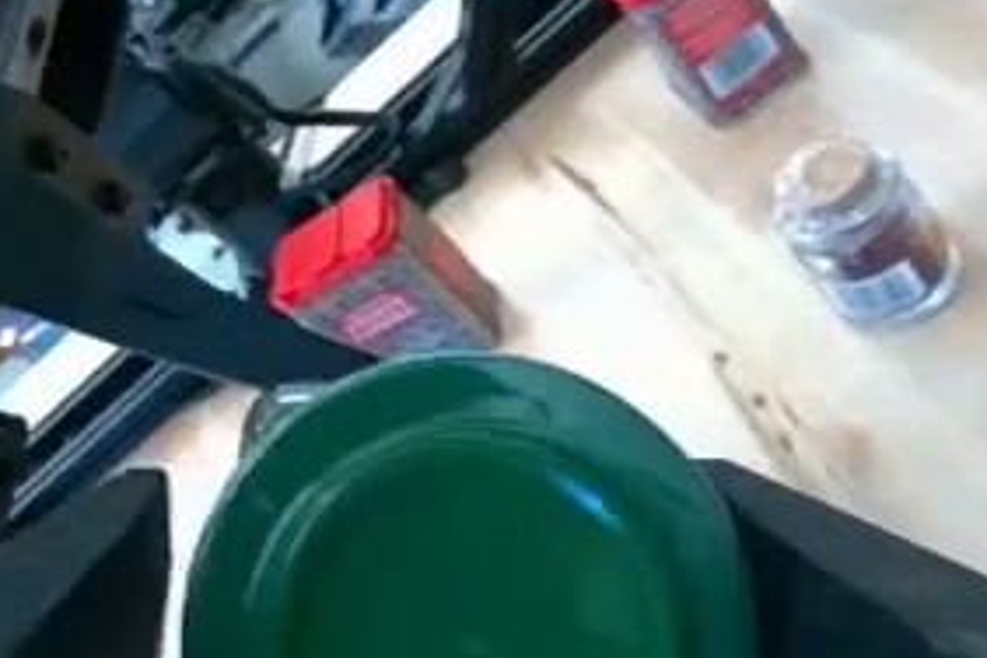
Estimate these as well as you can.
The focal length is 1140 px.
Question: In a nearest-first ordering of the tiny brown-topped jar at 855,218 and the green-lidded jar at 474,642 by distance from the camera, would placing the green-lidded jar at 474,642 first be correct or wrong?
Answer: correct

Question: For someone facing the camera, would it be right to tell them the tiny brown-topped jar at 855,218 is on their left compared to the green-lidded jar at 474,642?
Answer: yes

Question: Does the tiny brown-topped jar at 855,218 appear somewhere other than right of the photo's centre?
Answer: no

